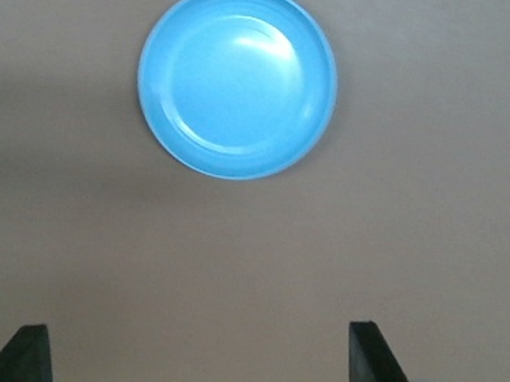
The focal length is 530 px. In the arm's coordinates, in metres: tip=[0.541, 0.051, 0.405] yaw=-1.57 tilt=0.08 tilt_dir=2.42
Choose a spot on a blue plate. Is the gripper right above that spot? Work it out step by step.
Blue plate: pixel (237, 80)
Spot straight below the gripper: (241, 129)
Offset right in the picture ≈ -0.003 m
Offset up in the picture ≈ 0.052 m
Picture right, in the arm's axes = (cos(yaw), sin(yaw)) = (cos(-1.57), sin(-1.57)) = (0.001, -1.000)
Picture up, in the arm's axes = (-sin(yaw), cos(yaw)) = (1.000, 0.001)
Move = offset right · picture right + offset up · picture up = -0.003 · (0.001, -1.000) + 0.052 · (1.000, 0.001) = (0.052, 0.003) m
Goal = tip + move = (0.541, 0.051) + (0.052, 0.003) = (0.593, 0.054) m
Distance to move = √(0.052² + 0.003²) = 0.052 m
Lined up (within 0.02 m)? 0.052 ≥ 0.02, so no
